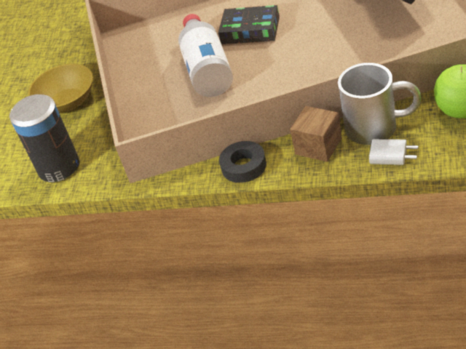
Q: Need the farther of pixel (108,219) and the charger at (389,152) from the camera.
A: pixel (108,219)
Q: The mug at (374,108) — depth? A rough figure will do. Don't use digits.
A: one hundred nineteen centimetres
Q: The bottle at (204,57) is how far from the camera? A rough figure will do. Don't use digits.
A: one hundred thirty-four centimetres
Q: What is the depth value of pixel (250,175)? A rough figure will do. Don't use digits.
A: one hundred twenty-three centimetres
Q: Need to know the nearer one: pixel (14,331) or pixel (450,78).
A: pixel (450,78)
Q: From this vantage point, how far off is pixel (440,99)? A rough figure will do. Don't use digits.
A: one hundred twenty-one centimetres
